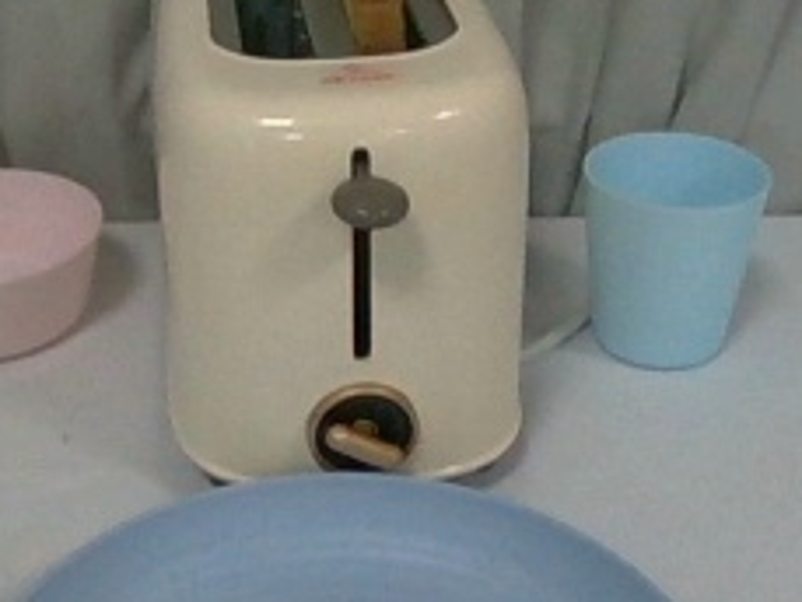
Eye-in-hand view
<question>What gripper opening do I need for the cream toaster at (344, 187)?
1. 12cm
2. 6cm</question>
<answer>1</answer>
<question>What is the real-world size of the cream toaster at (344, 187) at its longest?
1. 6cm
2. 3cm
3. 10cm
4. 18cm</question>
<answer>4</answer>
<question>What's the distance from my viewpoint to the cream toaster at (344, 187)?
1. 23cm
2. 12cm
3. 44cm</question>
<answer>3</answer>
